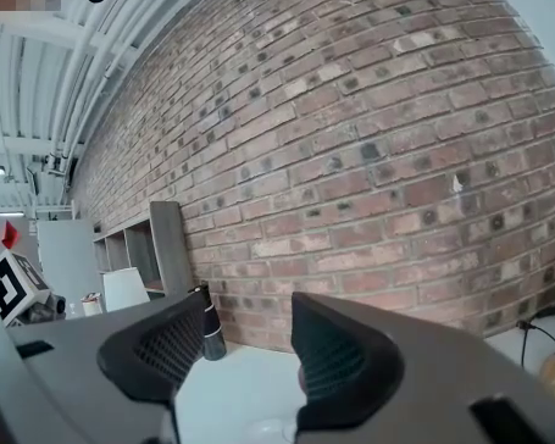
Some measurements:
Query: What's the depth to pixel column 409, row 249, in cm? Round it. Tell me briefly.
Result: In camera coordinates, pixel column 409, row 249 has a depth of 39 cm.
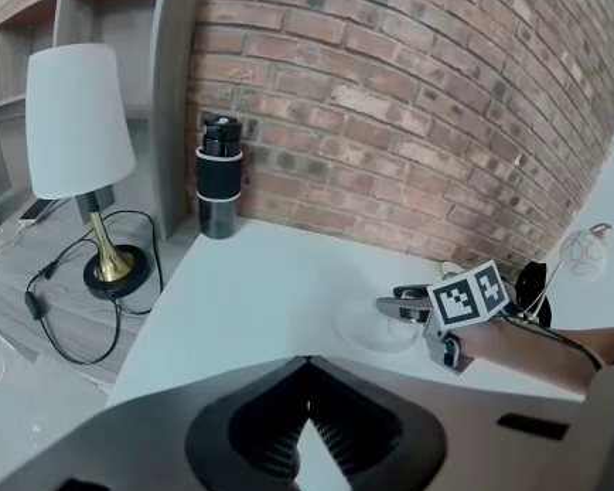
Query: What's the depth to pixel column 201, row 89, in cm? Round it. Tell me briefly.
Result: In camera coordinates, pixel column 201, row 89 has a depth of 38 cm.
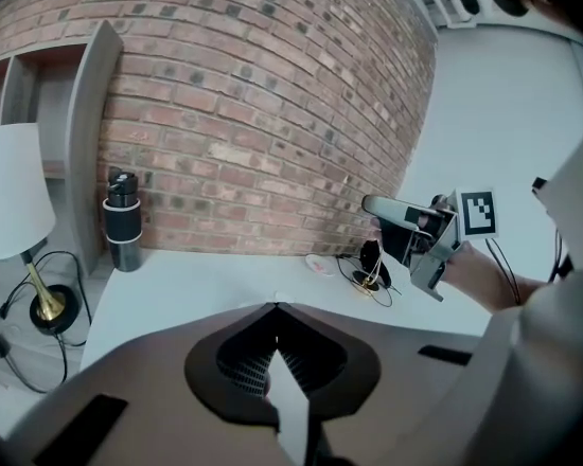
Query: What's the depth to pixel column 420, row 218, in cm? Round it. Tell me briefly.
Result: In camera coordinates, pixel column 420, row 218 has a depth of 18 cm.
